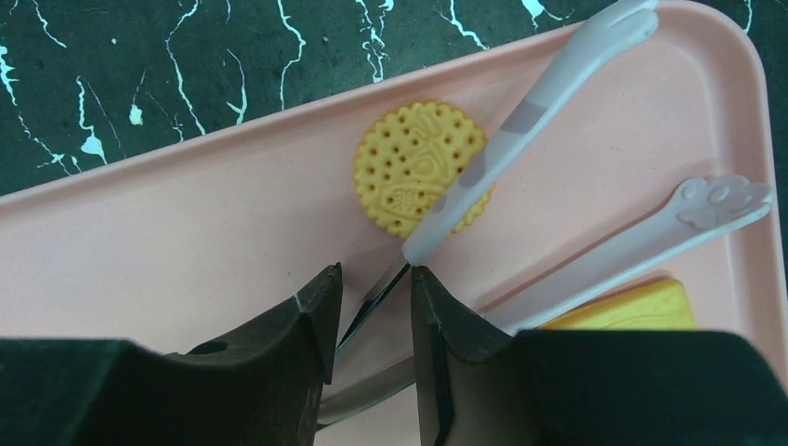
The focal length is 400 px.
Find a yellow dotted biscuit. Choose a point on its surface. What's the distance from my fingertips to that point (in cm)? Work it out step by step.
Where the fingertips would meet: at (373, 274), depth ≈ 14.9 cm
Yellow dotted biscuit: at (419, 144), depth ≈ 13.7 cm
Forward = object depth - fingertip depth = 13.7 - 14.9 = -1.2 cm
Right of the fingertips ≈ 1.6 cm
Down from the fingertips ≈ -4.6 cm
Straight-line distance = √(forward² + right² + down²) = √((-1.2)² + 1.6² + (-4.6)²) = 5.0 cm
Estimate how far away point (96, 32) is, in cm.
14.1
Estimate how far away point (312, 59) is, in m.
0.142
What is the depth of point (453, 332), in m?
0.083
